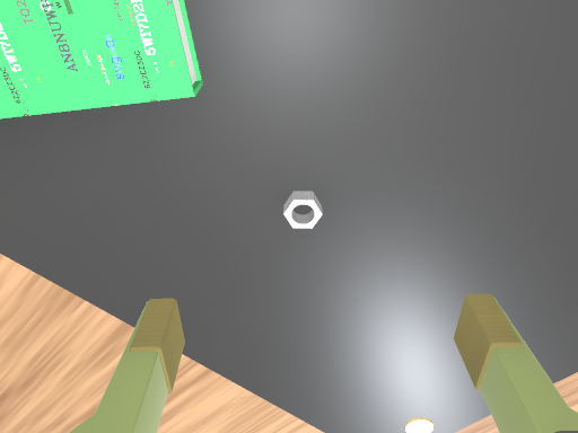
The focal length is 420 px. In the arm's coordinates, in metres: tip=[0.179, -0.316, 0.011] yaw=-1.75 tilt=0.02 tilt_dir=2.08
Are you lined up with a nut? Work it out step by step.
Nut: at (303, 218)
Going straight down, the gripper lands at: (311, 209)
Error right in the image ≈ -0.005 m
Error up in the image ≈ -0.003 m
Image right, in the arm's axes = (cos(yaw), sin(yaw)) = (cos(-1.75), sin(-1.75)) = (-0.178, -0.984)
Image up, in the arm's axes = (-sin(yaw), cos(yaw)) = (0.984, -0.178)
Move = error right * image right + error up * image up = -0.005 * (-0.178, -0.984) + (-0.003) * (0.984, -0.178) = (-0.002, 0.005) m
Goal = tip + move = (0.179, -0.316) + (-0.002, 0.005) = (0.177, -0.311) m
Distance to move = sqrt((-0.002)^2 + 0.005^2) = 0.005 m
Lined up (within 0.02 m)? 0.005 < 0.02, so yes
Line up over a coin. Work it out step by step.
Coin: at (419, 425)
Going straight down, the gripper lands at: (311, 209)
Error right in the image ≈ 0.080 m
Error up in the image ≈ -0.182 m
Image right, in the arm's axes = (cos(yaw), sin(yaw)) = (cos(-1.75), sin(-1.75)) = (-0.178, -0.984)
Image up, in the arm's axes = (-sin(yaw), cos(yaw)) = (0.984, -0.178)
Move = error right * image right + error up * image up = 0.080 * (-0.178, -0.984) + (-0.182) * (0.984, -0.178) = (-0.193, -0.046) m
Goal = tip + move = (0.179, -0.316) + (-0.193, -0.046) = (-0.014, -0.362) m
Distance to move = sqrt((-0.193)^2 + (-0.046)^2) = 0.198 m
Lined up to begin with (within 0.02 m)? 0.198 >= 0.02, so no
